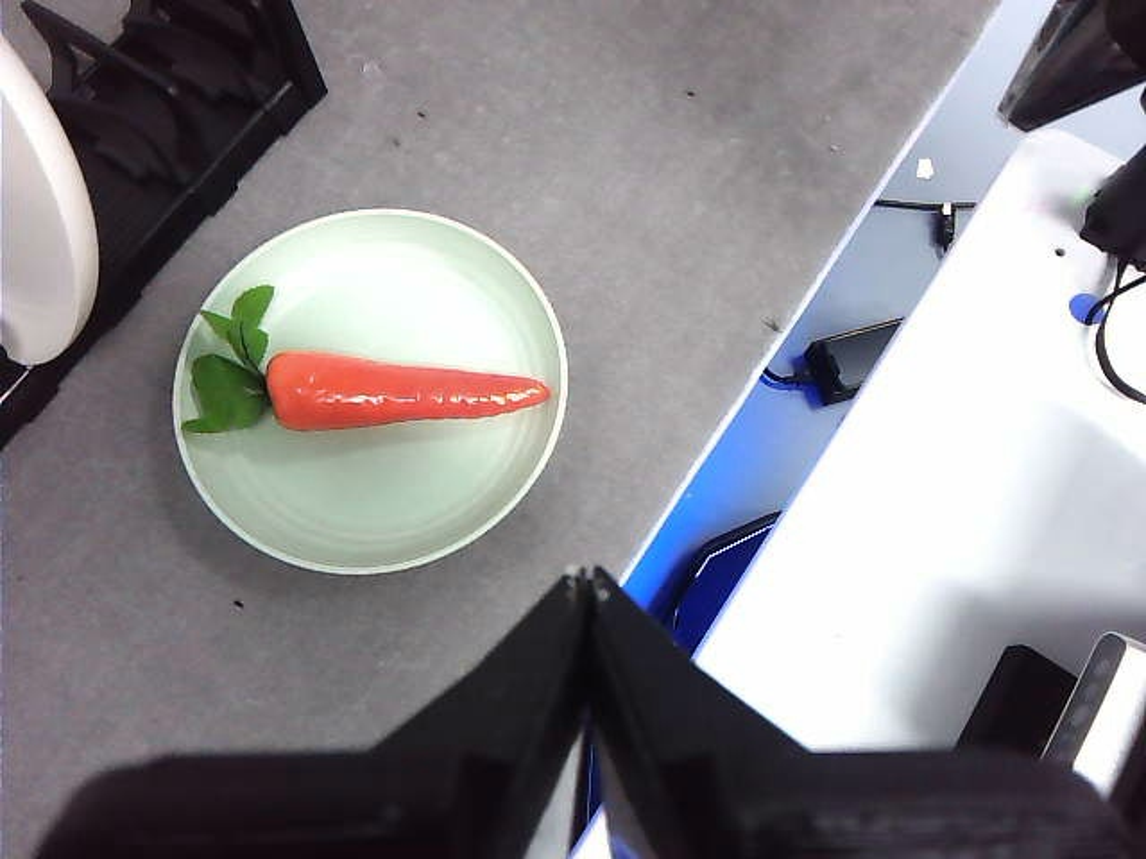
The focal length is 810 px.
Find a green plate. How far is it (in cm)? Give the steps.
Location: (387, 285)
Opposite edges: (369, 210), (369, 571)
Apparent span = 571 - 210 = 361 px
Real span ≈ 19.5 cm
Distance from the camera = focal length * real span / apparent span = 810 * 19.5 / 361 = 43.8 cm
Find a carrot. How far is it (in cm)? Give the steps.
Location: (319, 389)
Opposite edges: (267, 391), (548, 391)
Apparent span = 548 - 267 = 281 px
Real span ≈ 13.8 cm
Distance from the camera = focal length * real span / apparent span = 810 * 13.8 / 281 = 39.8 cm
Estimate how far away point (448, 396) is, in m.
0.41
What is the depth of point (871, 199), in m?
0.48
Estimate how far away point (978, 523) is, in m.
0.42
